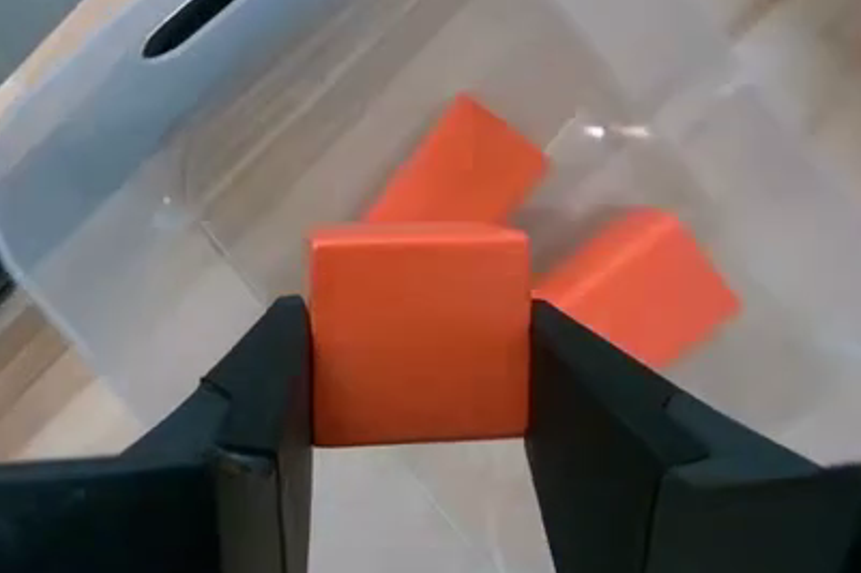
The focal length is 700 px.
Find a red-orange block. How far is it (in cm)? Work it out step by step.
Location: (419, 297)
Edges: (312, 334), (527, 334)
Apparent size = 527 - 312 = 215 px
True size ≈ 2.9 cm
Distance from the camera = focal length × true size / apparent size = 700 × 2.9 / 215 = 9.4 cm
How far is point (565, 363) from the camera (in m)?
0.083
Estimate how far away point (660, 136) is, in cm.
19.9
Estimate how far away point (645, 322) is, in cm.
17.0
